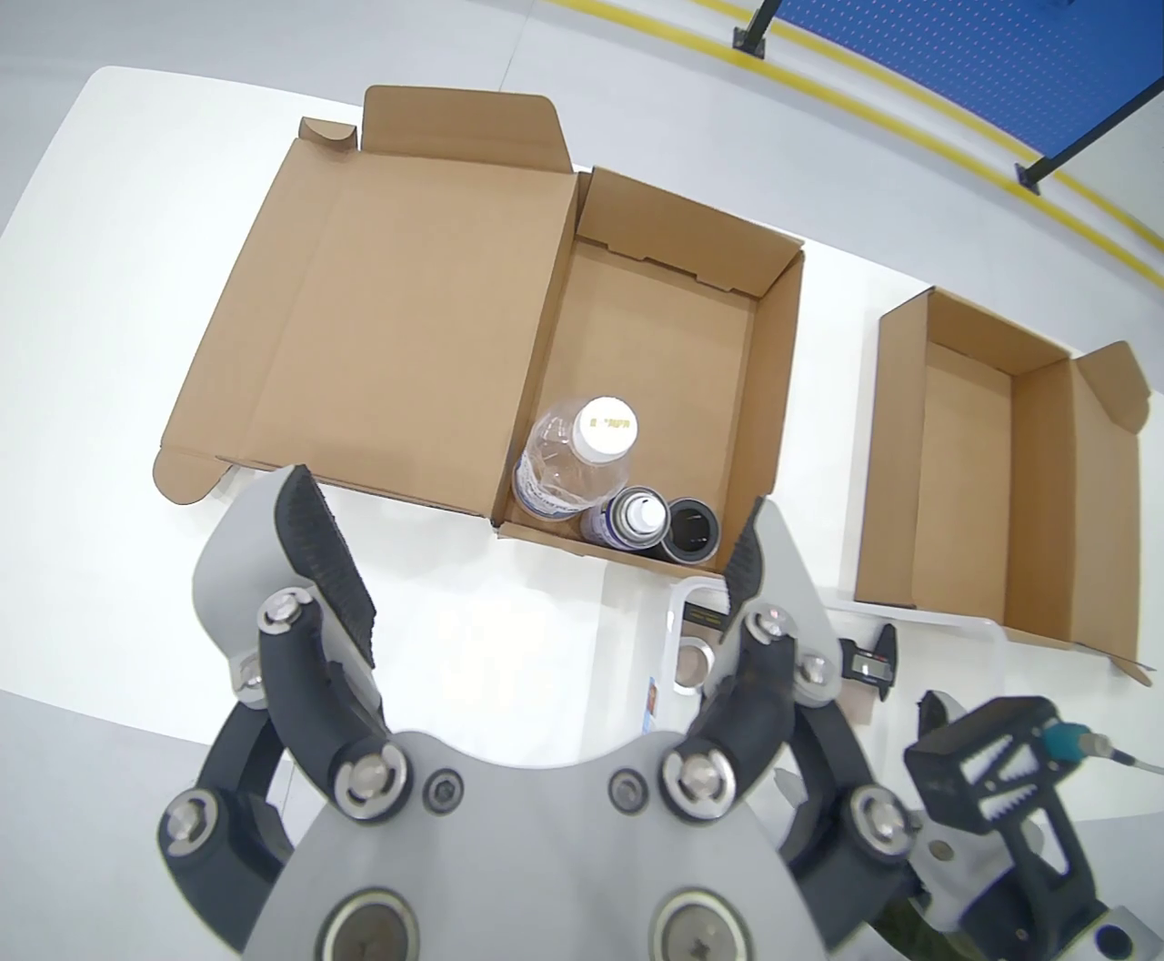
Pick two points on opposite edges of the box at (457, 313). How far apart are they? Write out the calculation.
Real size ≈ 49.4 cm
Edge pixels: (228, 281), (791, 361)
Size in the image = sqrt((791 - 228)^2 + (361 - 281)^2) = 569 px
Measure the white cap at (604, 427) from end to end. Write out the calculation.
Real size ≈ 3.3 cm
Edge pixels: (604, 397), (604, 463)
Size in the image = 463 - 397 = 66 px
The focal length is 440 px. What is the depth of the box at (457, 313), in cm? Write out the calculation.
Distance from the camera = focal length * real size / size in the image = 440 * 49.4 / 569 = 38.2 cm
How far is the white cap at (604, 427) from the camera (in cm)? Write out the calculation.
Distance from the camera = focal length * real size / size in the image = 440 * 3.3 / 66 = 22.0 cm
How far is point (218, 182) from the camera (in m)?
0.384
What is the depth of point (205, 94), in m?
0.393
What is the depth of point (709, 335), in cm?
43.5
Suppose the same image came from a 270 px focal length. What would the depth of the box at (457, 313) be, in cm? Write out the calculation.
Distance from the camera = focal length * real size / size in the image = 270 * 49.4 / 569 = 23.4 cm
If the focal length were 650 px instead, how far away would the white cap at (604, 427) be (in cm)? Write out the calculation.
Distance from the camera = focal length * real size / size in the image = 650 * 3.3 / 66 = 32.5 cm
